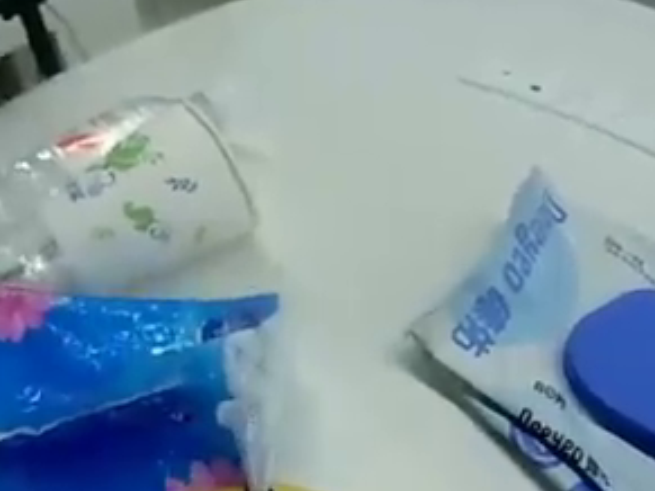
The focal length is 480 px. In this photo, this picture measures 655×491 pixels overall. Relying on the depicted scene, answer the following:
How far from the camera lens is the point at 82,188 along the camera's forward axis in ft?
0.600

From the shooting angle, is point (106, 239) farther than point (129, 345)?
Yes

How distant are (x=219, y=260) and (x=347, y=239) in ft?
0.204

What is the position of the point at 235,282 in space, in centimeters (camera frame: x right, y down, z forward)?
(-4.1, 1.7, 21.2)

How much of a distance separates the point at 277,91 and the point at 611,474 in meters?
0.343

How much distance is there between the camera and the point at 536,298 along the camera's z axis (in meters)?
0.176

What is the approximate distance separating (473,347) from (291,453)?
0.241ft

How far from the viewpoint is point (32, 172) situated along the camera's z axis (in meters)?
0.209

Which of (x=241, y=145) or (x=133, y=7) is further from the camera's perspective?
(x=133, y=7)

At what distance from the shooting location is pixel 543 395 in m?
0.147

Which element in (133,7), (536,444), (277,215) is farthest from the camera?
(133,7)

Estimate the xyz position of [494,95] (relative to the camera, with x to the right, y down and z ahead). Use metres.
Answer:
(0.130, -0.114, 0.338)

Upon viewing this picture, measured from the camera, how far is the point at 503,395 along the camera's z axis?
5.83 inches

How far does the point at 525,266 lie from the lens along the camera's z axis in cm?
18.1

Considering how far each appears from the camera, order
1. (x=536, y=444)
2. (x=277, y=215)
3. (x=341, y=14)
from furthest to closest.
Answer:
(x=341, y=14) > (x=277, y=215) > (x=536, y=444)

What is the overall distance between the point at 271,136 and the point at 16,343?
8.38 inches

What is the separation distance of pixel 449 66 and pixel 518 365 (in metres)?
0.304

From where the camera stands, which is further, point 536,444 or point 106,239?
point 106,239

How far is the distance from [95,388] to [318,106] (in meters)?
0.271

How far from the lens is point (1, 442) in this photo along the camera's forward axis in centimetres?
11.4

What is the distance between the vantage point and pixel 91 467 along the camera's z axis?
0.115 m

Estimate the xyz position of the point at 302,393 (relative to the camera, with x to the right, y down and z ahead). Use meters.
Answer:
(-0.008, 0.053, 0.167)

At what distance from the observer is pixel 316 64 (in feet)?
1.353
